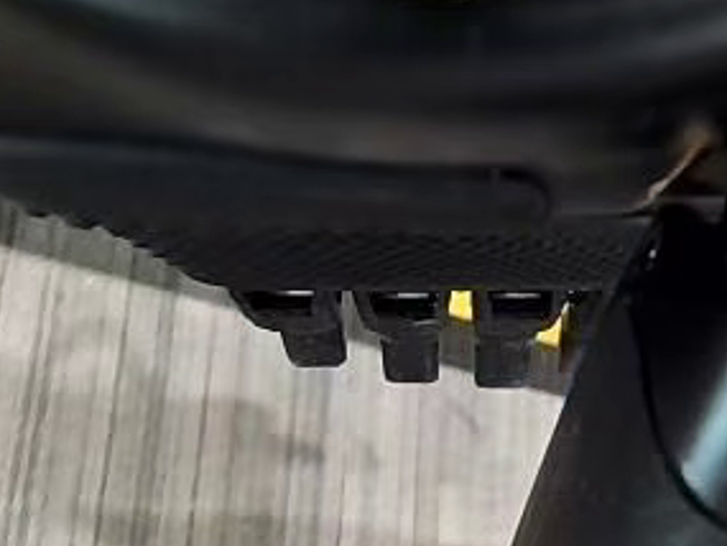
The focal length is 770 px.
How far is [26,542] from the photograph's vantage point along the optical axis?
0.54m

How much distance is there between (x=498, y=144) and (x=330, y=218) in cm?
1.9

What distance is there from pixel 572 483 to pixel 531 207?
32mm

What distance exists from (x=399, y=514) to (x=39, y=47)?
1.978 ft

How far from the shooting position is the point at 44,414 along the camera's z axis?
571 mm

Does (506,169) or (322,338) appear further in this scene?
(322,338)

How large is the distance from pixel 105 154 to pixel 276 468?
56.1cm

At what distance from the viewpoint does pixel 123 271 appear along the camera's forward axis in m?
0.62

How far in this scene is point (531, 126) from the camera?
0.198 ft

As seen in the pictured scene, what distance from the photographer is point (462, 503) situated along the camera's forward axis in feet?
2.11

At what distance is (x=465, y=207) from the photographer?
7.2 cm

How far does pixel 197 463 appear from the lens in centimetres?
58.8

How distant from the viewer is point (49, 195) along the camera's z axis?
0.242ft

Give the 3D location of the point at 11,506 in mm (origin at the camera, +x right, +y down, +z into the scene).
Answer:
(-239, 161, 546)

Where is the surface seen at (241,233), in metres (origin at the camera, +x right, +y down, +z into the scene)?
(-0.013, -0.004, 0.092)

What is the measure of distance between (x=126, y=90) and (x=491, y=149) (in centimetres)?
2.7

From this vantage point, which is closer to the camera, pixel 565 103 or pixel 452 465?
pixel 565 103

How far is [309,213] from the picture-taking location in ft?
0.24

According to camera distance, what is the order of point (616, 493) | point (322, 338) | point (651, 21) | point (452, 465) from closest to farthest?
1. point (651, 21)
2. point (616, 493)
3. point (322, 338)
4. point (452, 465)

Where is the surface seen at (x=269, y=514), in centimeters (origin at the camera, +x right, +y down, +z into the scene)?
(-7.4, 18.6, 59.0)

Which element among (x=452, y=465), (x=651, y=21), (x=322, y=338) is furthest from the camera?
(x=452, y=465)

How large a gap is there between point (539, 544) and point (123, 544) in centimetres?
53.2

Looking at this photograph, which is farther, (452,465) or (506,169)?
(452,465)
